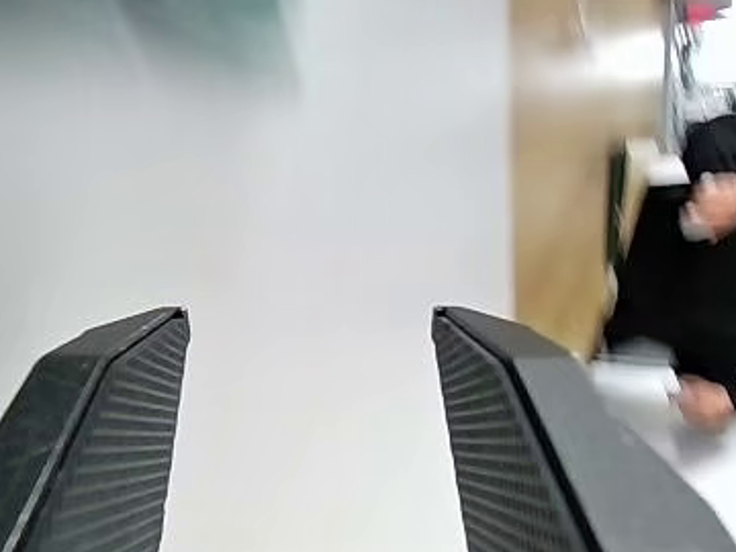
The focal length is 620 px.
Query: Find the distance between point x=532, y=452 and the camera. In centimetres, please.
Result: 6 centimetres
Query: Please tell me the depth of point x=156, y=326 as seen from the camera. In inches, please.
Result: 3 inches
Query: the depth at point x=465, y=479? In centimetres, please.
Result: 9 centimetres
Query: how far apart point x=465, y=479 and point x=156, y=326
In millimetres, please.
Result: 50 millimetres
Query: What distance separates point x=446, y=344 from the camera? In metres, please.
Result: 0.10 metres
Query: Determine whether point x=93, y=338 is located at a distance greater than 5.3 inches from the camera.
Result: no
